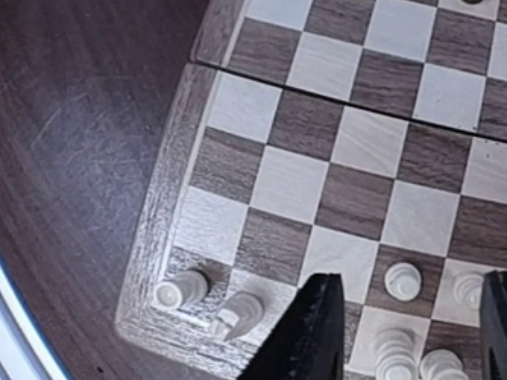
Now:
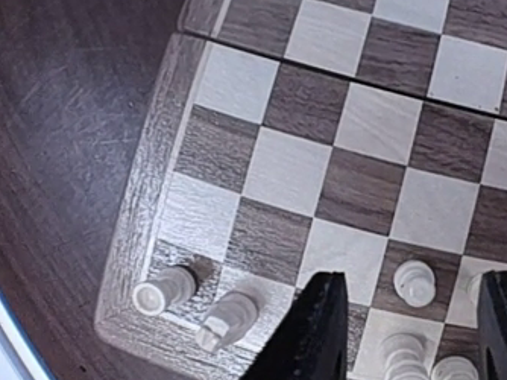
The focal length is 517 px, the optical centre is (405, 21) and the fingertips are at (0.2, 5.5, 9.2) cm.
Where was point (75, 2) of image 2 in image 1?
[94, 34]
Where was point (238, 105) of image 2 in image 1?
[246, 126]
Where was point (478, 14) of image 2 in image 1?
[457, 44]
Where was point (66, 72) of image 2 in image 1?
[86, 98]
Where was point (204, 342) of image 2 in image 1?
[216, 333]
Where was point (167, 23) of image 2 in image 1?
[180, 54]
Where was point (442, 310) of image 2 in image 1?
[428, 307]
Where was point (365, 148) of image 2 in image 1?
[358, 163]
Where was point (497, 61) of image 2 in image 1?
[474, 86]
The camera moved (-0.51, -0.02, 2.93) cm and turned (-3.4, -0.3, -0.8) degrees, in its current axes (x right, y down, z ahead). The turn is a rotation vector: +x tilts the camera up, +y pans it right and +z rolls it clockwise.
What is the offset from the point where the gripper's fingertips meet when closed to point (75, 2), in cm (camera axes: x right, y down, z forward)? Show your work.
Match in image 1: (94, 34)
Lens distortion: too large to triangulate
Depth ~ 23.6 cm
Right of the camera ~ -17.6 cm
Down from the camera ~ -1.0 cm
From the fingertips = (right, down, depth) - fingertips = (-17.6, -1.0, 23.6) - (0.2, 5.5, 9.2) = (-17.8, -6.5, 14.4) cm
Would the fingertips close on that exact spot? no
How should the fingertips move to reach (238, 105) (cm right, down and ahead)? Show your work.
Match in image 1: (246, 126)
Lens distortion: too large to triangulate
Depth ~ 20.3 cm
Right of the camera ~ -6.9 cm
Down from the camera ~ 3.4 cm
From the fingertips = (right, down, depth) - fingertips = (-6.9, 3.4, 20.3) - (0.2, 5.5, 9.2) = (-7.1, -2.1, 11.1) cm
Would the fingertips close on that exact spot? no
